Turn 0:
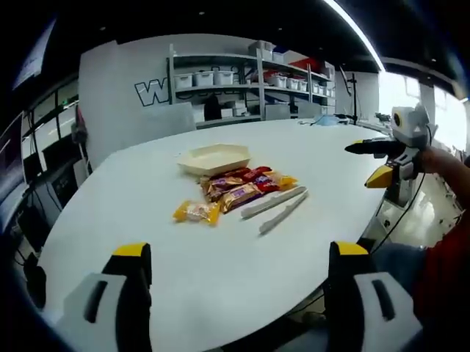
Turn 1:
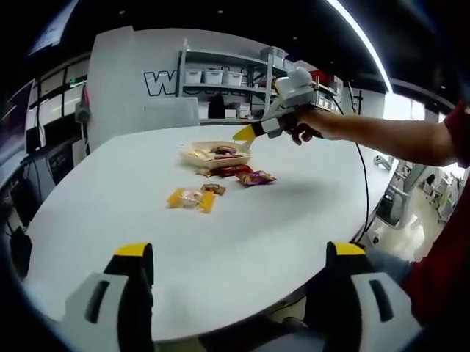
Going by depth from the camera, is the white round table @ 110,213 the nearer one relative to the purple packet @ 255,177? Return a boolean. True
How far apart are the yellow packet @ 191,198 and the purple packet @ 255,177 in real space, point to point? 0.15 metres.
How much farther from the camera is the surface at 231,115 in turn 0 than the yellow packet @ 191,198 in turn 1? 2.36 metres.
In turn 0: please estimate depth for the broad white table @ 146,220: 0.24 metres.
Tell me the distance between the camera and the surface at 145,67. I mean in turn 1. 1.74 metres.
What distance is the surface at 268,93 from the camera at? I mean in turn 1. 2.30 metres.
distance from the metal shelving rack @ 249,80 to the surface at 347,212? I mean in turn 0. 3.06 metres.
